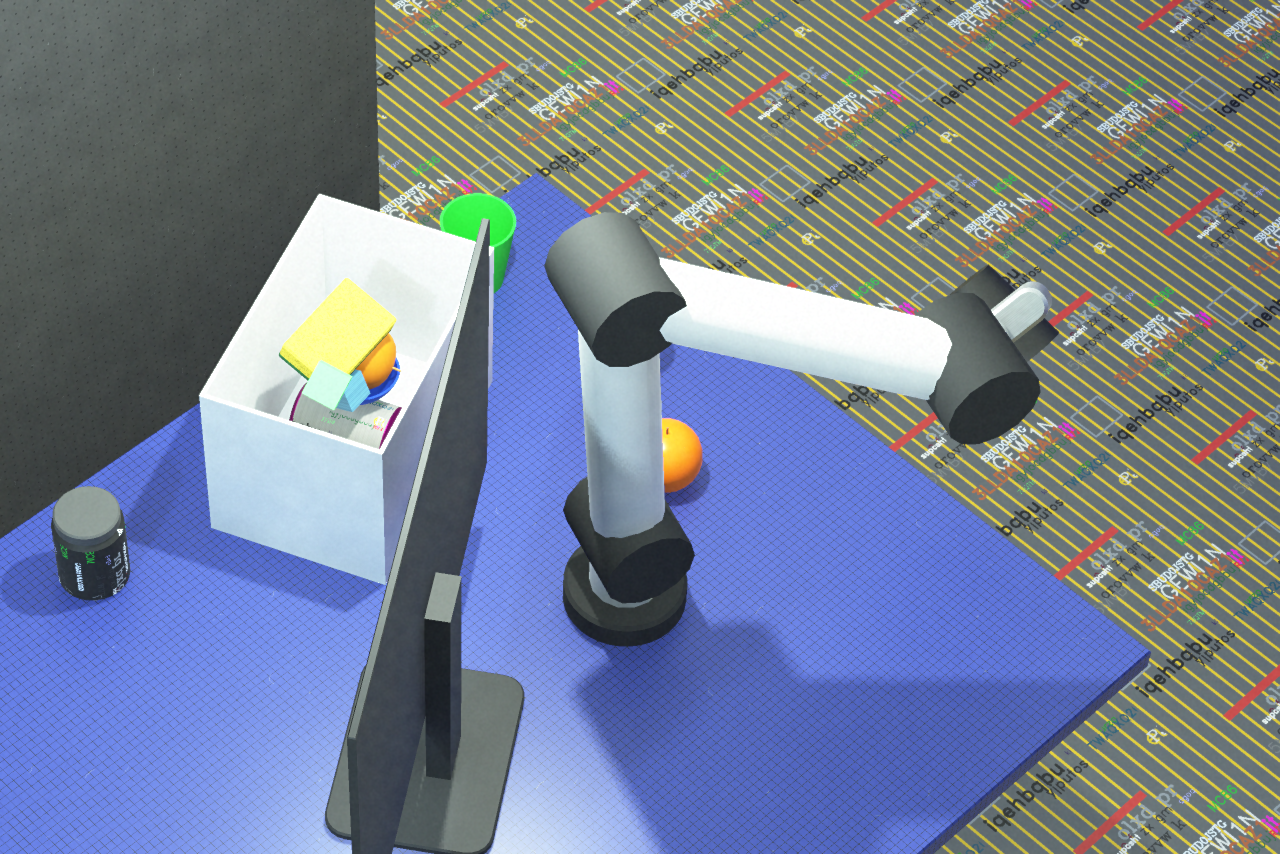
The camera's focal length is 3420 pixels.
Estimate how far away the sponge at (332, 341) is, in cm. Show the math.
Actual span ~ 11.4 cm
Edge pixels: (301, 375), (372, 298)
Apparent span = sqrt((372 - 301)**2 + (375 - 298)**2) = 105 px
Depth = focal length * actual span / apparent span = 3420 * 11.4 / 105 = 371.3 cm
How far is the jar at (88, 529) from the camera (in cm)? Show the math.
Actual span ~ 12.2 cm
Edge pixels: (83, 486), (97, 599)
Apparent span = sqrt((97 - 83)**2 + (599 - 486)**2) = 114 px
Depth = focal length * actual span / apparent span = 3420 * 12.2 / 114 = 366.0 cm
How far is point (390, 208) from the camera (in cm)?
516.3
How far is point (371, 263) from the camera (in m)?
3.676
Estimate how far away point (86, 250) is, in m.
3.917
